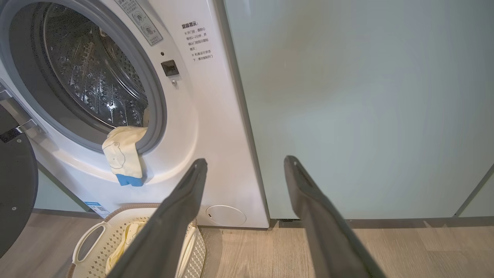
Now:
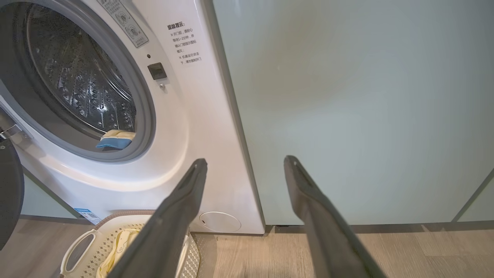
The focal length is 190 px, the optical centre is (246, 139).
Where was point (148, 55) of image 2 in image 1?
[162, 53]
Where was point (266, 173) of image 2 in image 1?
[272, 167]
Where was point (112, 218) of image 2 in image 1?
[121, 211]
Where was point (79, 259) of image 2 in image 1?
[89, 250]
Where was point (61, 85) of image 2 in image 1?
[72, 83]
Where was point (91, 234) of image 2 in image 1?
[101, 226]
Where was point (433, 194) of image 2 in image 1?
[434, 188]
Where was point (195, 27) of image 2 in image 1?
[208, 27]
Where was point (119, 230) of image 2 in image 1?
[127, 223]
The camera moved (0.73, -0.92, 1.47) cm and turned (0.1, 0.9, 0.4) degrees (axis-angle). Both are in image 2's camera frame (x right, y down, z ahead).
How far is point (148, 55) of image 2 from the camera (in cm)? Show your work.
Match in image 1: (162, 53)
Lens distortion: small
Without the rotation = (162, 53) rotated by (-0.1, -0.9, -0.4) degrees = (158, 53)
Parallax in x = 158 - 148 = 10 px
Pixels from centre = 158 - 246 = -88 px
Depth = (focal length · move right - pixels from centre · move ahead) / parallax = (190 · 0.73 - (-88) · 1.47) / 10 = (138.7 - (-129.36)) / 10 = 268.06 / 10 = 26.8 cm
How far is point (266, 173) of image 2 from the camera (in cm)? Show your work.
Match in image 1: (272, 167)
Lens distortion: small
Without the rotation = (272, 167) rotated by (-0.1, -0.9, -0.4) degrees = (269, 167)
Parallax in y = 167 - 173 = -6 px, too small to triangulate
Depth by eye ≈ 36.4 cm
